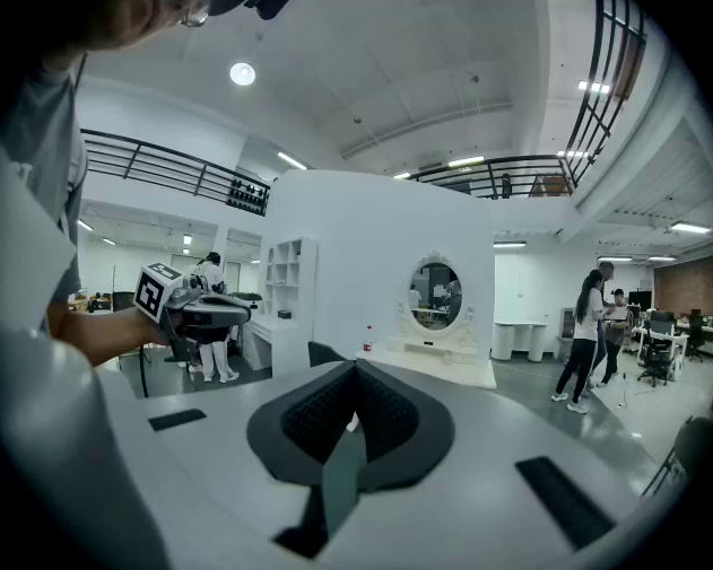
I want to know how far the surface at x=387, y=163 is from the camera. I'd estimate 4.98 m.
I want to know how far the surface at x=250, y=191 is from the camera. I'd estimate 3.25 m.
I want to know how far the surface at x=500, y=333 is from the camera. I'd estimate 2.60 m.
I want to know how far the surface at x=444, y=194 is from the camera. I'd estimate 1.28 m.
I want to know how far the surface at x=243, y=159 is from the camera. I'd estimate 3.33 m.
